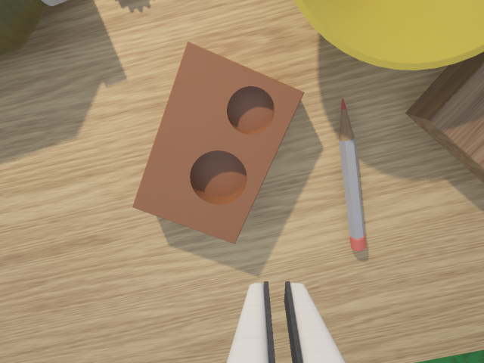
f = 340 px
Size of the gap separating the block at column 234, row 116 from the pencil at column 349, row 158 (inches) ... 1
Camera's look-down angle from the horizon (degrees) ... 71
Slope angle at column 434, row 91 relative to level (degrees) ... 90
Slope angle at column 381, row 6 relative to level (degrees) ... 49
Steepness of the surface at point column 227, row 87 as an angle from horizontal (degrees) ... 0
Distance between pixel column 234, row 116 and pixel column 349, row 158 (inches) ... 3
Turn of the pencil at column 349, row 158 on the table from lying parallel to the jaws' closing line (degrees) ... 79
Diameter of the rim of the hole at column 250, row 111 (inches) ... 1
